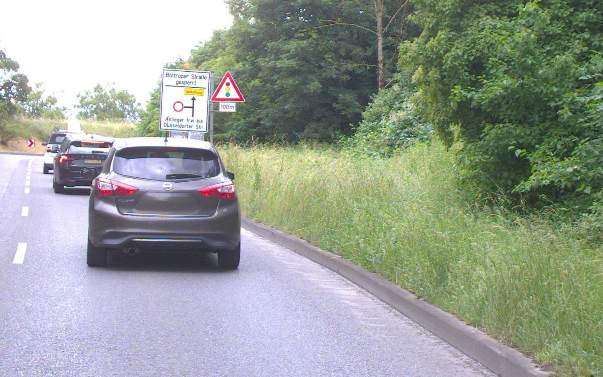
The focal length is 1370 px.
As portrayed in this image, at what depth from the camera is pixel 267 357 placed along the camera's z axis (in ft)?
32.2

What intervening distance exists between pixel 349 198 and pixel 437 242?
5518 mm

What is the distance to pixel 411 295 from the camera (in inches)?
502

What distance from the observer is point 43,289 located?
44.6 ft

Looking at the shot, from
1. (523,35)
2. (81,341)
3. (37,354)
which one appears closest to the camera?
(37,354)

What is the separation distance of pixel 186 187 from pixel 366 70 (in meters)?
43.4

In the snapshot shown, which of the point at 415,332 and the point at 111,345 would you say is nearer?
the point at 111,345

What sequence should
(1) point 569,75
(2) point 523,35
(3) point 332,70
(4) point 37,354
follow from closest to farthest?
(4) point 37,354, (1) point 569,75, (2) point 523,35, (3) point 332,70

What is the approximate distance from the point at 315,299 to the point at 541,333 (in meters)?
4.55

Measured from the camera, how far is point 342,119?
5378 centimetres

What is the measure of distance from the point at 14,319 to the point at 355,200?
7295 mm

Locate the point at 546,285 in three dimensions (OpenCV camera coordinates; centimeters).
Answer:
(172, 67, 959)

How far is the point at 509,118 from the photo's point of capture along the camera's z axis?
17.8 m

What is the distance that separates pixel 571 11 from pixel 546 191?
2325mm

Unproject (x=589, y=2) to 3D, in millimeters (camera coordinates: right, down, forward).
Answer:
(3757, -2410, 17821)

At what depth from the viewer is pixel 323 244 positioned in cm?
1839

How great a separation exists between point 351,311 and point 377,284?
161 cm

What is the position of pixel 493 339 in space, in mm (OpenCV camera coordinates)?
(1396, 1088, 9982)

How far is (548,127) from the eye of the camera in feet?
56.7

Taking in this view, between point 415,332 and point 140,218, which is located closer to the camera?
point 415,332

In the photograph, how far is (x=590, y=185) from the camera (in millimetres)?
15159

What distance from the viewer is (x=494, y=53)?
17379mm

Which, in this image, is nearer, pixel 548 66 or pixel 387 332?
pixel 387 332
